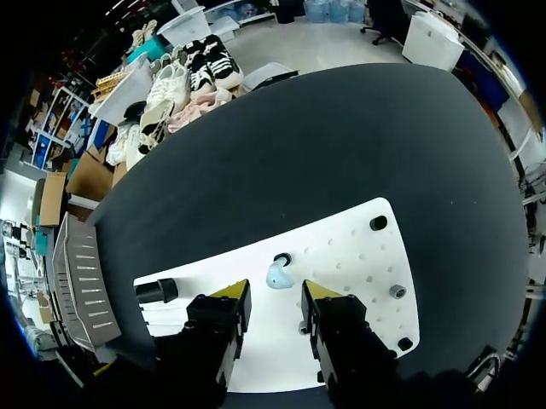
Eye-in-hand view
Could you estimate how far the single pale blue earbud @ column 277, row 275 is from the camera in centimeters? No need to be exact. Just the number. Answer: 11
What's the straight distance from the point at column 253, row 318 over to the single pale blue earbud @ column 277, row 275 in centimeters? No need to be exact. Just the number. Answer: 6
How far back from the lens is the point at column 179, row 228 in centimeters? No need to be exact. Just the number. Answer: 17
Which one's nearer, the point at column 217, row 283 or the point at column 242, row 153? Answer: point at column 217, row 283
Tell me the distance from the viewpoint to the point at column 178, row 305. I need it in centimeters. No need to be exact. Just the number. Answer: 15
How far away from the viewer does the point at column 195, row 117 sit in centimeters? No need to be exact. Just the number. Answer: 40
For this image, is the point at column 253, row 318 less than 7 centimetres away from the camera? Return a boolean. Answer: False
